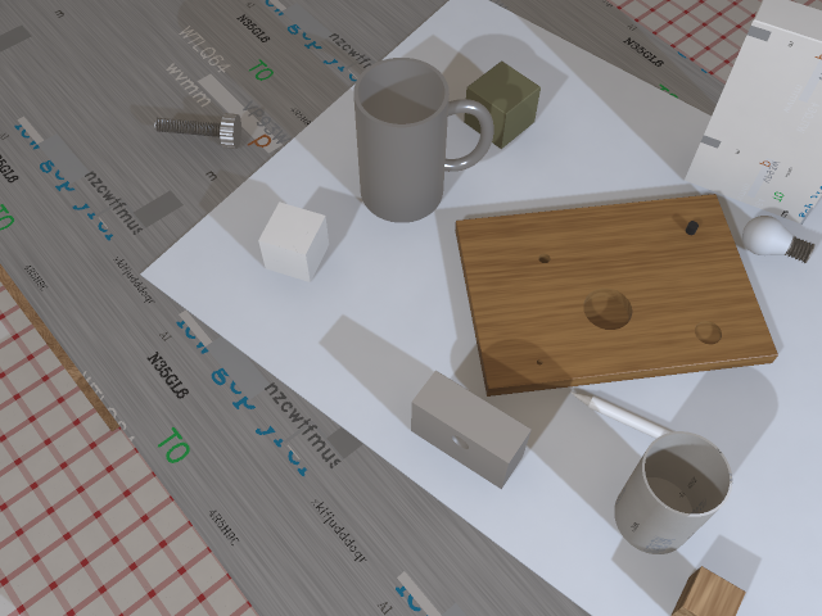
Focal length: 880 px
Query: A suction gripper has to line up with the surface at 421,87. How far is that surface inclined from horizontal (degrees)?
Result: About 90 deg
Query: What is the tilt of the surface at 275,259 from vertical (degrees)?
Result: About 0 deg
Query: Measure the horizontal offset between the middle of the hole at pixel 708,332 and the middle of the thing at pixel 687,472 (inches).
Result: About 5.6 inches
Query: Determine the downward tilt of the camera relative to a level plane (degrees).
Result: About 59 deg
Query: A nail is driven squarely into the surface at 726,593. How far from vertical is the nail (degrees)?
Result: About 0 deg
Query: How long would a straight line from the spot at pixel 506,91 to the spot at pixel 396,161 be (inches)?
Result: About 5.5 inches
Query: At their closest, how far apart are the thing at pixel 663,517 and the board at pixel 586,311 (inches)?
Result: About 2.9 inches
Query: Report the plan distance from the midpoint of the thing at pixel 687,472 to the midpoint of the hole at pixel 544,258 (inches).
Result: About 8.1 inches
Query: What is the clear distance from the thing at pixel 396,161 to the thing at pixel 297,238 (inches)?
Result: About 1.8 inches
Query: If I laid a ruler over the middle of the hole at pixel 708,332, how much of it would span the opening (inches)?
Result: About 0.8 inches
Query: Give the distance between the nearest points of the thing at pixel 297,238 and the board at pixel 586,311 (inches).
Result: About 4.0 inches
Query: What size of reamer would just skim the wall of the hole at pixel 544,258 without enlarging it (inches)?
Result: About 0.4 inches
